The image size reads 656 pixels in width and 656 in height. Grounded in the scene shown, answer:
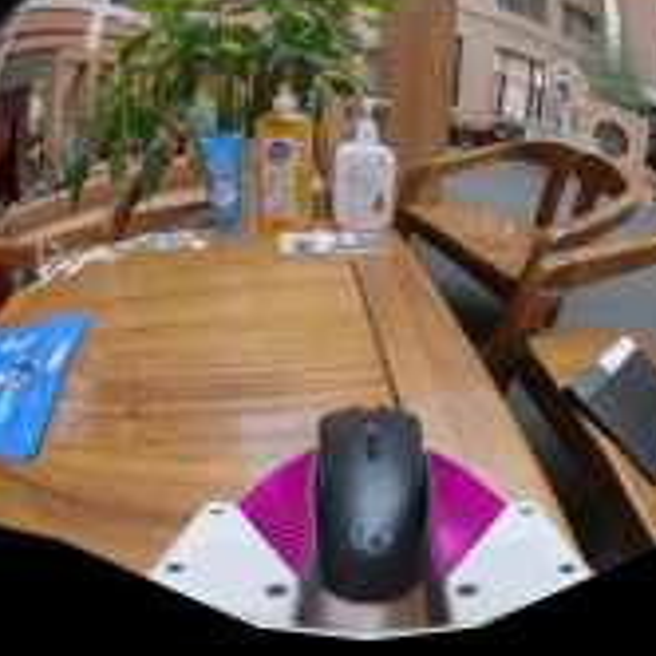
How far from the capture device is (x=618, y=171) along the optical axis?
0.729 metres

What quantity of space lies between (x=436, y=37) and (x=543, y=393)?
59.94 inches

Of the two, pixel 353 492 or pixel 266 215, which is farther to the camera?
pixel 266 215

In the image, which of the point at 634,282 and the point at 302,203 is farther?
the point at 634,282

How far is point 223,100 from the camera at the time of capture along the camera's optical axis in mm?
748

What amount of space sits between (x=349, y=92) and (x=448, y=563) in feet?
2.437

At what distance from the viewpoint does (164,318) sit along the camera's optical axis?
331mm

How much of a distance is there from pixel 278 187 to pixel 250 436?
35.3cm

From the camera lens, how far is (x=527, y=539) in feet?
0.246

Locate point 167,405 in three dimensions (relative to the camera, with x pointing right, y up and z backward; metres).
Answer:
(-0.124, -0.058, -0.241)

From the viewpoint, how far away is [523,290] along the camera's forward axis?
1.788ft

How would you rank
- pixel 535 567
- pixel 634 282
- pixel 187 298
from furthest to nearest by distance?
pixel 634 282 > pixel 187 298 > pixel 535 567

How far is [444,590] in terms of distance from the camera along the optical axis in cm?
6.3

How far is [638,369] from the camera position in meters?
0.453

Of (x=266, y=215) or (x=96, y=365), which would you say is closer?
(x=96, y=365)

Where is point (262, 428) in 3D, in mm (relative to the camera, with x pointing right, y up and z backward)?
(-46, -68, -227)

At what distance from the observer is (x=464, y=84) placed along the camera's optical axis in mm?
5416

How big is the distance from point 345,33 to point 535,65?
8152mm

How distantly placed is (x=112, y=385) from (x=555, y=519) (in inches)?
13.71

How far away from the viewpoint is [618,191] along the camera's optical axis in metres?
0.746

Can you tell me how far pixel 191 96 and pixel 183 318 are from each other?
706mm

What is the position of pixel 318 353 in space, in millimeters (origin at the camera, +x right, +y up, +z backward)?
(-9, -21, -288)

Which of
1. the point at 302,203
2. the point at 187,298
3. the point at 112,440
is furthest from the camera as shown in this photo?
the point at 302,203
